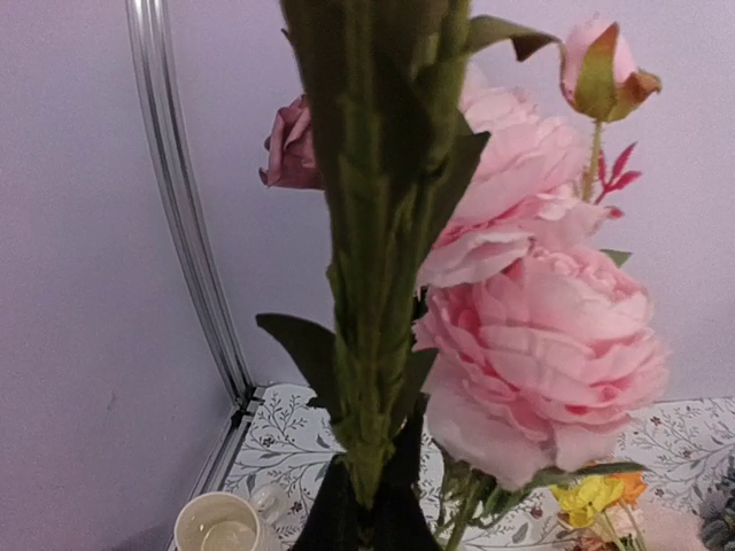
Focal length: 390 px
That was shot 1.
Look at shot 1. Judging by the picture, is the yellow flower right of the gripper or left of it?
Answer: right
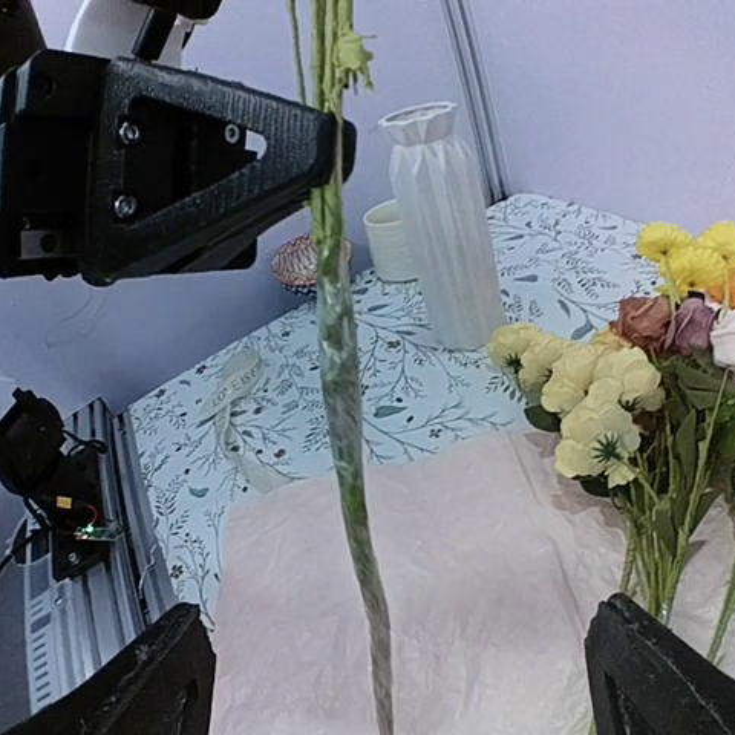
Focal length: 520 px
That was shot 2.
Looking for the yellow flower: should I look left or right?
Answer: right
